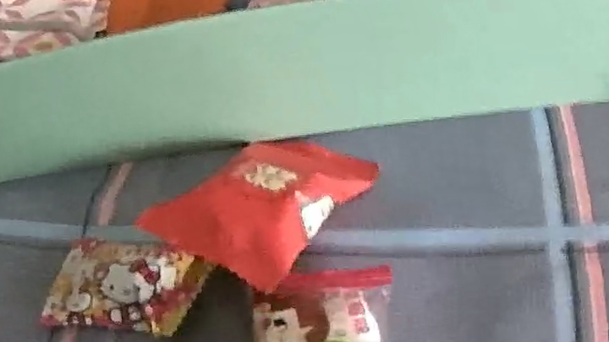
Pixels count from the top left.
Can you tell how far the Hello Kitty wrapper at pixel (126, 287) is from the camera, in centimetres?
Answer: 18.7cm
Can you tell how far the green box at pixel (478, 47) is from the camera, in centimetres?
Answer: 19.9cm
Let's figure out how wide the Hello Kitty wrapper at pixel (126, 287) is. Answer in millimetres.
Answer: 28mm
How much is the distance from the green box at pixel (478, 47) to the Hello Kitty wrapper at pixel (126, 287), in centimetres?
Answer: 13.7cm
